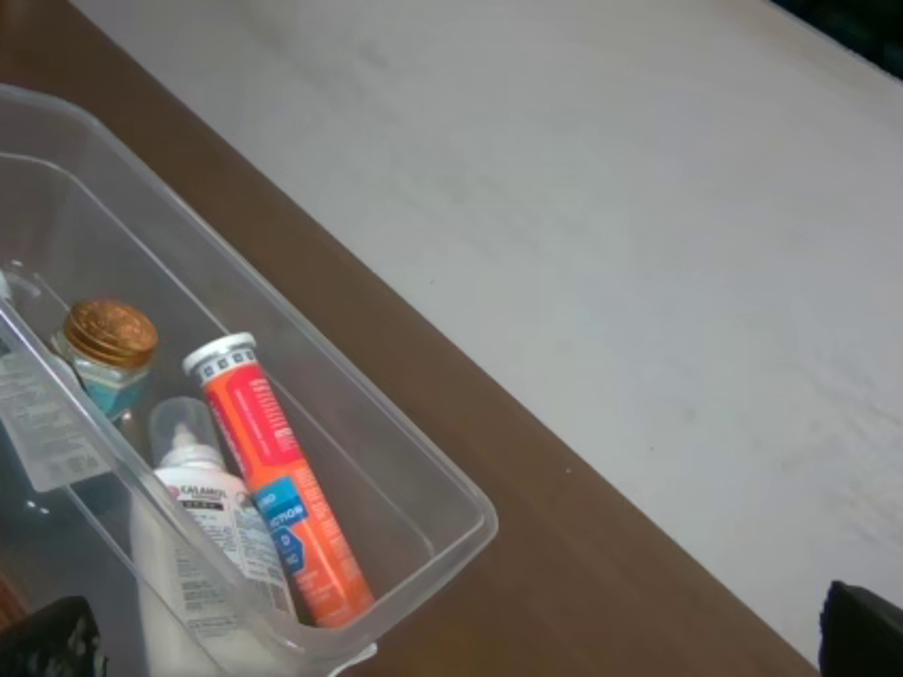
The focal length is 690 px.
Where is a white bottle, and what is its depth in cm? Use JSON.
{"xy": [207, 488], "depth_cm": 29.7}
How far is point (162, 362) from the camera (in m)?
0.352
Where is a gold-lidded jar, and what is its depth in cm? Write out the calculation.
Location: (107, 333)
Edge pixels: (80, 303), (141, 387)
Span in the image = √((141 − 80)² + (387 − 303)²) = 104 px
True span ≈ 4.8 cm
Distance from the camera = focal length × true span ÷ span in the image = 690 × 4.8 ÷ 104 = 31.8 cm
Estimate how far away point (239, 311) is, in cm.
34.4
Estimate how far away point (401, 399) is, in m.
0.541
